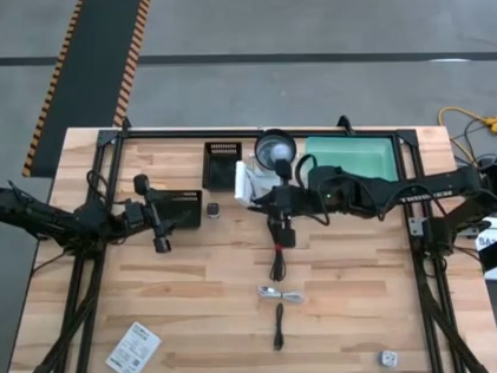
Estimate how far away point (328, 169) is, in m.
0.698
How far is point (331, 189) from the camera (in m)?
0.682
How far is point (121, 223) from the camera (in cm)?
84.5
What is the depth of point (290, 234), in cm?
77.0
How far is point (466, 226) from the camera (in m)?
0.818
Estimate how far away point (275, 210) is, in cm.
79.3
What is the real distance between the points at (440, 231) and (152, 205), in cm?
67.2
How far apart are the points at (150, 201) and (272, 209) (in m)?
0.287
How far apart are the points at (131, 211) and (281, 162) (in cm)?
33.2
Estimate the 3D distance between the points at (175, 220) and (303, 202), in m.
0.293
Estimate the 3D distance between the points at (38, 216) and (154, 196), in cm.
23.7
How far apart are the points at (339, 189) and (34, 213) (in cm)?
61.4
